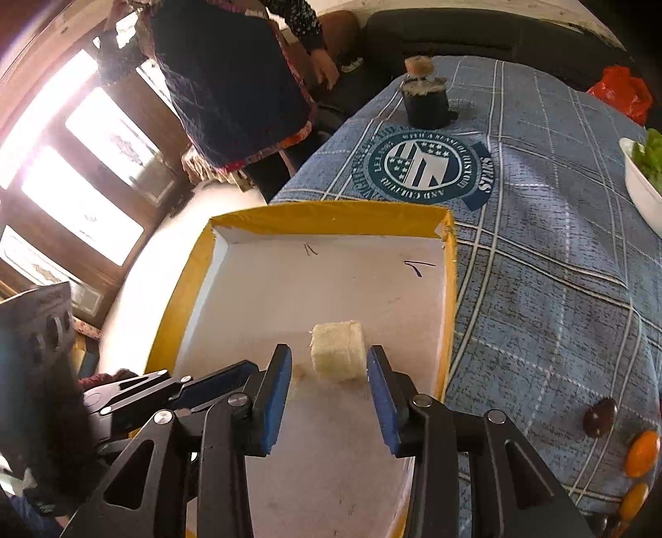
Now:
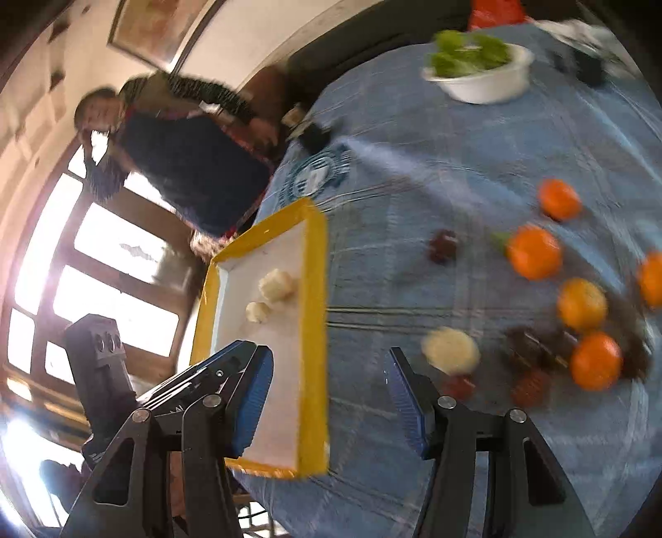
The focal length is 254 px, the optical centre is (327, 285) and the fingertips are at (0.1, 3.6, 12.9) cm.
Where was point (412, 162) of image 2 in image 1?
[590, 249]
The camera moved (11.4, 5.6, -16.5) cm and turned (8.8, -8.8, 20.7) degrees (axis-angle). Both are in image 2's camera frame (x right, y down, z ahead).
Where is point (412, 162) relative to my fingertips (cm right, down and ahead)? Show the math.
In image 1: (590, 249)
Lens distortion: too large to triangulate
Depth ≈ 25.2 cm
Right of the camera ≈ 9.6 cm
Down from the camera ≈ -13.9 cm
From the fingertips = (right, down, depth) - fingertips = (9.6, -13.9, 25.2) - (0.1, 3.6, 12.9) = (9.5, -17.5, 12.3) cm
Between the fingers? no
